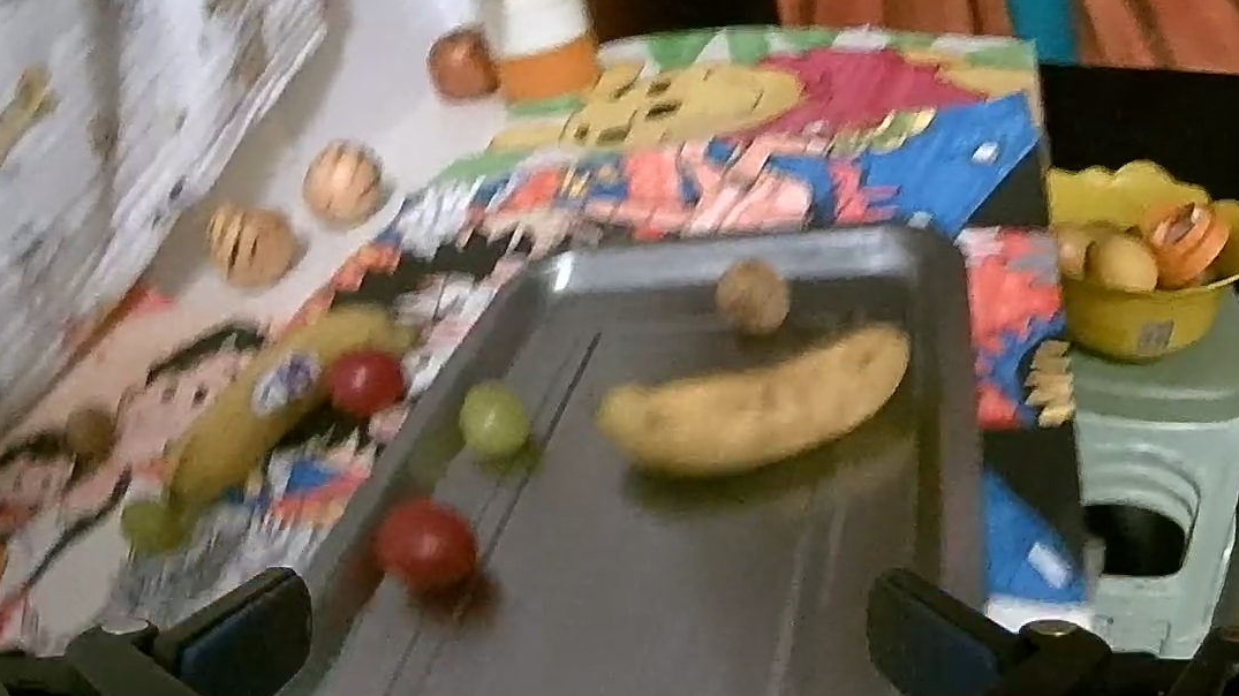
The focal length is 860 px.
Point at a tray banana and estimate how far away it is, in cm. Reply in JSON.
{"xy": [735, 420], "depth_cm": 26.1}
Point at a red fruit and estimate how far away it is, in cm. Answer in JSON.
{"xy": [421, 544], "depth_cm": 25.6}
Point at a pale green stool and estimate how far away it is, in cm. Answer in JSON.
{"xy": [1164, 430], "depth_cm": 59.0}
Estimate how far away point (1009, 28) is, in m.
0.712
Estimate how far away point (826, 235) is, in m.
0.353
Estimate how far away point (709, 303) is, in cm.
36.0
